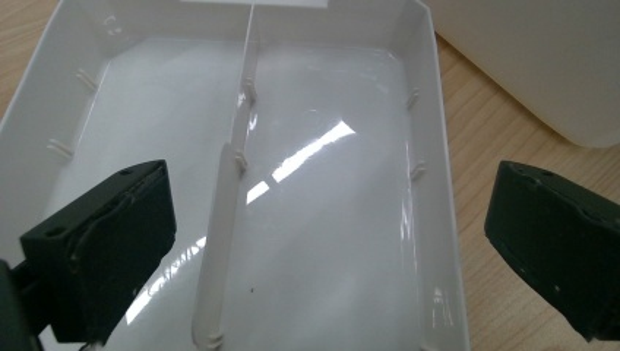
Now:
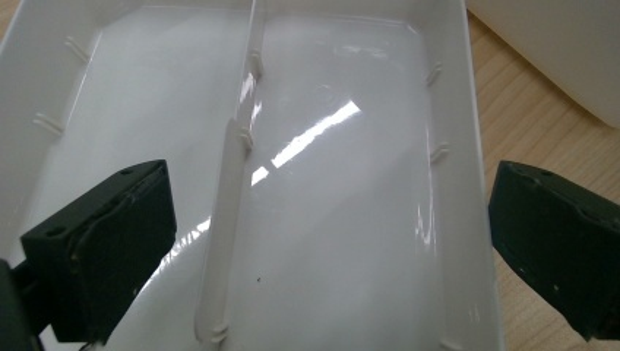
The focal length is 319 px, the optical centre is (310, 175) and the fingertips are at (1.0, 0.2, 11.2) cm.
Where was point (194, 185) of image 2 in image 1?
[192, 204]
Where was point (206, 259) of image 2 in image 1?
[203, 268]
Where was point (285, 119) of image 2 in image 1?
[277, 141]
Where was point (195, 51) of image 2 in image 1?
[194, 79]
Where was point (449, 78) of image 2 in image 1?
[424, 101]
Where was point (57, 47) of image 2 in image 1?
[69, 79]
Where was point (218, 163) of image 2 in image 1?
[215, 183]
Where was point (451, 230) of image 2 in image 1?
[428, 240]
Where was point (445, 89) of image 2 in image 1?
[421, 111]
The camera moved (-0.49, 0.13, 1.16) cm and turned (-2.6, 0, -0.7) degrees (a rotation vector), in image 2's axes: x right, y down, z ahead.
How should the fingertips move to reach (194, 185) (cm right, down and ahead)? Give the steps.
In image 1: (192, 204)
Lens distortion: small
With the camera's turn undone = (192, 204) rotated by (2.6, 0, 0.7) degrees = (192, 188)
Parallax in y = 188 - 185 = 3 px, too small to triangulate
Depth: about 13.3 cm
Right of the camera = (x - centre x) * depth / focal length = (194 - 310) * 13.3 / 319 = -4.8 cm
Down from the camera = (y - centre y) * depth / focal length = (185 - 175) * 13.3 / 319 = 0.4 cm
From the fingertips = (right, down, depth) - fingertips = (-4.8, 0.4, 13.3) - (1.0, 0.2, 11.2) = (-5.8, 0.2, 2.1) cm
Between the fingers? no
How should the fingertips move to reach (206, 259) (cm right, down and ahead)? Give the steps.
In image 1: (203, 268)
Lens distortion: small
With the camera's turn undone = (203, 268) rotated by (2.6, 0, 0.7) degrees = (203, 251)
Parallax in y = 251 - 259 = -8 px, too small to triangulate
Depth: about 11.8 cm
Right of the camera = (x - centre x) * depth / focal length = (206 - 310) * 11.8 / 319 = -3.8 cm
Down from the camera = (y - centre y) * depth / focal length = (259 - 175) * 11.8 / 319 = 3.1 cm
From the fingertips = (right, down, depth) - fingertips = (-3.8, 3.1, 11.8) - (1.0, 0.2, 11.2) = (-4.8, 2.9, 0.6) cm
Between the fingers? no
